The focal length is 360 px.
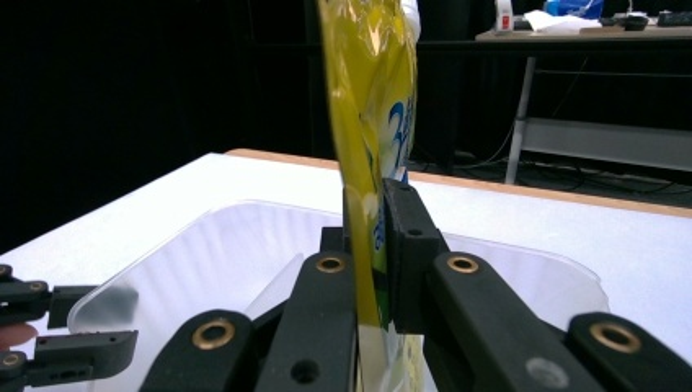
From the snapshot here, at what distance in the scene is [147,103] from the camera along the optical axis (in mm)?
1146

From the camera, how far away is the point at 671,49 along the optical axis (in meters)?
0.792

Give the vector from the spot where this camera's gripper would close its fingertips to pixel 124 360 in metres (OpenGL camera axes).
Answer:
(-0.118, -0.075, -0.062)

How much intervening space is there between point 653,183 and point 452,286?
2.190 m

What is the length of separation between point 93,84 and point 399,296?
3.984ft

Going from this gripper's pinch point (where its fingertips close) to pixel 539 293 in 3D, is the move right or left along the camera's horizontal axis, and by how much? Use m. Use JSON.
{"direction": "right", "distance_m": 0.087}

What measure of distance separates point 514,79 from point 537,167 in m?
0.512

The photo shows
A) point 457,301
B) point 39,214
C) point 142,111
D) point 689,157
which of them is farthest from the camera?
point 689,157

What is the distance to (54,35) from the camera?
0.899m

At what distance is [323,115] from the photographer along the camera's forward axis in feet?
4.787

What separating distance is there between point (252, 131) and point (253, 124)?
2.8 cm

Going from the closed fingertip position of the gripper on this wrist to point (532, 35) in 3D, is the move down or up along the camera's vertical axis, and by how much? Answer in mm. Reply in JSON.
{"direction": "up", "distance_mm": 472}

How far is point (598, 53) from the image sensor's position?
0.851 metres

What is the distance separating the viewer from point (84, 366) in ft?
0.534

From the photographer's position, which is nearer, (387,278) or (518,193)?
(387,278)

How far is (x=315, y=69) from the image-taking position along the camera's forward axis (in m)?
1.376

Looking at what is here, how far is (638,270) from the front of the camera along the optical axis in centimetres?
29.1

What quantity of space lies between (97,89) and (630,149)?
6.123 feet

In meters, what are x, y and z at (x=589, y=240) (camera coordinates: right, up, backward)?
(0.228, -0.042, -0.329)

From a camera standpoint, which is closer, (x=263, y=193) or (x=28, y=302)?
(x=28, y=302)

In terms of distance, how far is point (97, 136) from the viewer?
1.024 meters

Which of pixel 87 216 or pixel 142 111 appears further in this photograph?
pixel 142 111

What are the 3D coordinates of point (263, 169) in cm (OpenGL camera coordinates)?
(-12.1, 3.9, -52.4)

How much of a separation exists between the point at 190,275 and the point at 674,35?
1136 mm

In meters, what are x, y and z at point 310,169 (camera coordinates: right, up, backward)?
(-0.050, 0.038, -0.512)

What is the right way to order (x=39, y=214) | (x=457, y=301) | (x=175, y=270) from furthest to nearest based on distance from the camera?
(x=39, y=214)
(x=175, y=270)
(x=457, y=301)

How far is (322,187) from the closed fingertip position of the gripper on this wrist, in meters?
0.349
